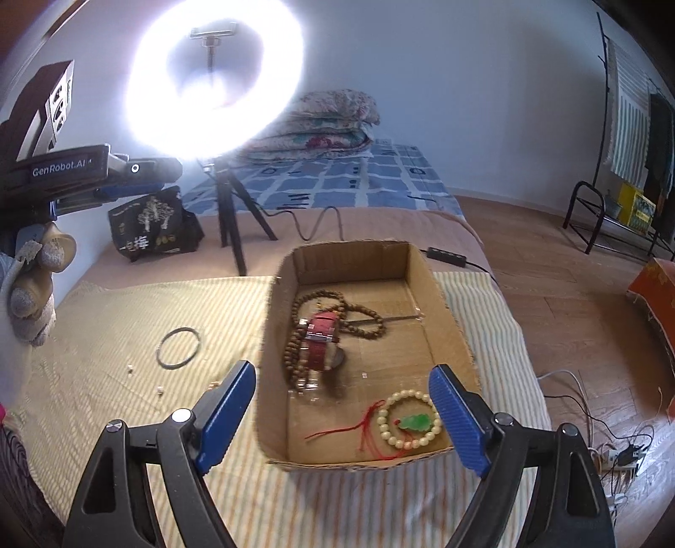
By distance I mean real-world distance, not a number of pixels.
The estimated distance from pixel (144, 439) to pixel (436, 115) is 1713 mm.
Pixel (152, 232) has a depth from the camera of 435 mm.
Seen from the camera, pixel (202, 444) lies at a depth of 61 mm.
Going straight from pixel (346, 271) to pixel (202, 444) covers 308 mm.
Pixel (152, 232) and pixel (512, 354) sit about 666 mm from each other.
